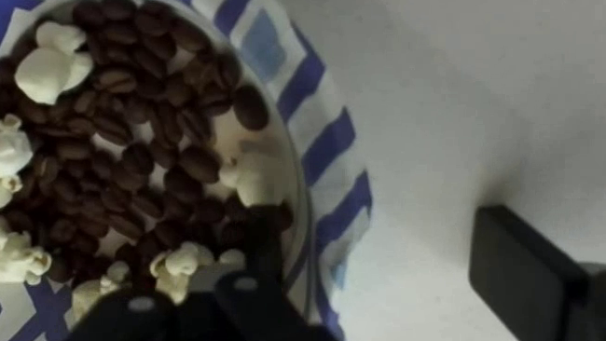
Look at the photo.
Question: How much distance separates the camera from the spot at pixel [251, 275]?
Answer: Roughly 12.7 centimeters from the viewpoint.

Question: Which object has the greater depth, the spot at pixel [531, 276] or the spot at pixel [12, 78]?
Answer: The spot at pixel [12, 78] is further.

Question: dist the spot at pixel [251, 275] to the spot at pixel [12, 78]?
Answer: Approximately 10.8 centimeters.

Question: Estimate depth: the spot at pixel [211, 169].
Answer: Close to 18.1 centimeters.

